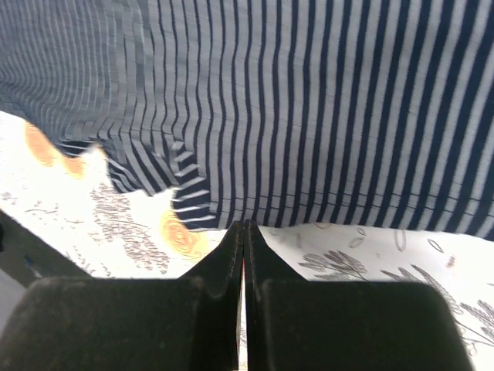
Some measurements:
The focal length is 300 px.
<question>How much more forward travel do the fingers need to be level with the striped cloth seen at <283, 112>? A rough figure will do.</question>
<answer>3 cm.</answer>
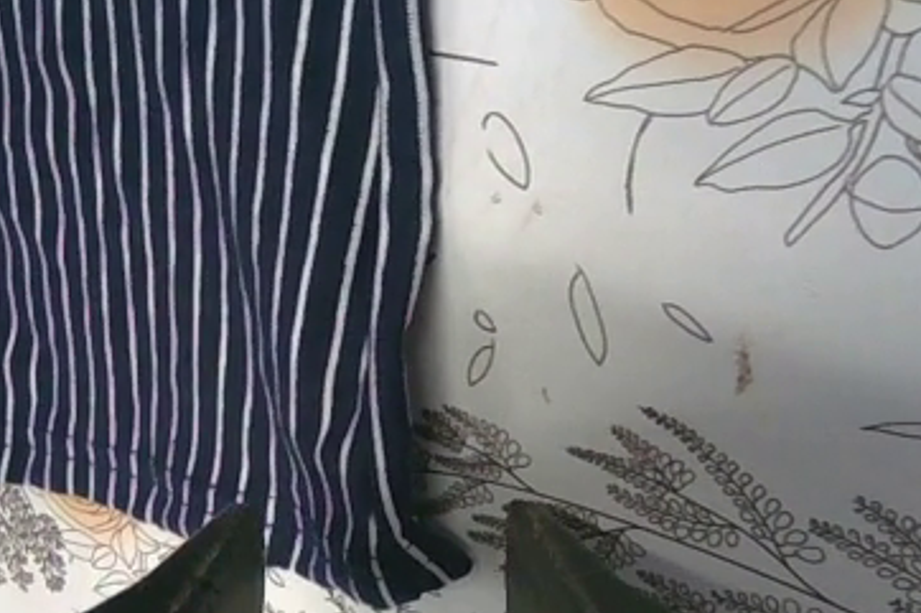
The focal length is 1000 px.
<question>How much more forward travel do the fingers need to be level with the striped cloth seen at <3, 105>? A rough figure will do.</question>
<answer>8 cm.</answer>
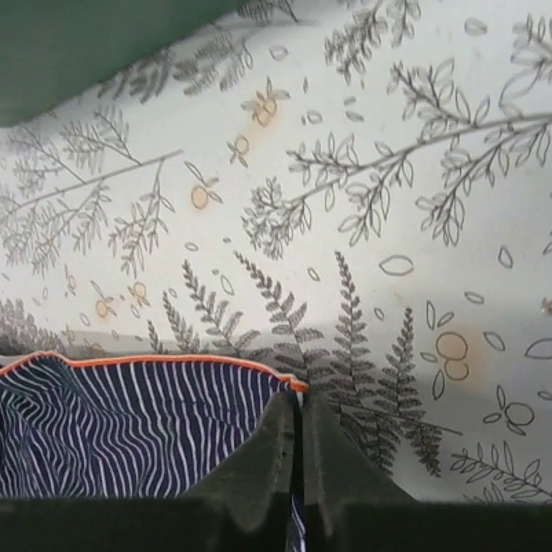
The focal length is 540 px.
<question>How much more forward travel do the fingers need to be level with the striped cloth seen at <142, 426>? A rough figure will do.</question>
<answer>4 cm.</answer>
